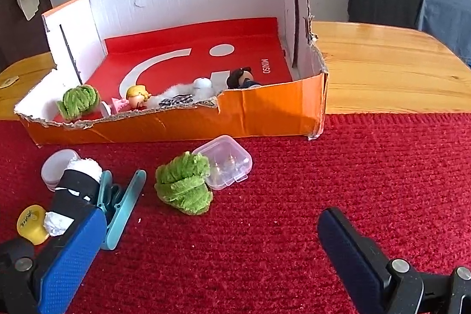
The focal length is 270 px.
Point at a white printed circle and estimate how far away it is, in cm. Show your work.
Location: (223, 49)
Opposite edges: (209, 52), (234, 48)
Size in pixels = √((234 − 209)² + (52 − 48)²) = 25 px
Real size ≈ 3.3 cm
Distance = focal length × real size / size in pixels = 270 × 3.3 / 25 = 35.6 cm
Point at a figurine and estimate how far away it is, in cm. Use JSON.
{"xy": [241, 78], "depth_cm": 23.0}
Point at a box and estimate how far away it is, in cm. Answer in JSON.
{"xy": [158, 31], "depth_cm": 35.1}
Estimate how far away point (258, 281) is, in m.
0.121
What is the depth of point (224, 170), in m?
0.170
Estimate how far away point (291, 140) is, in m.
0.196
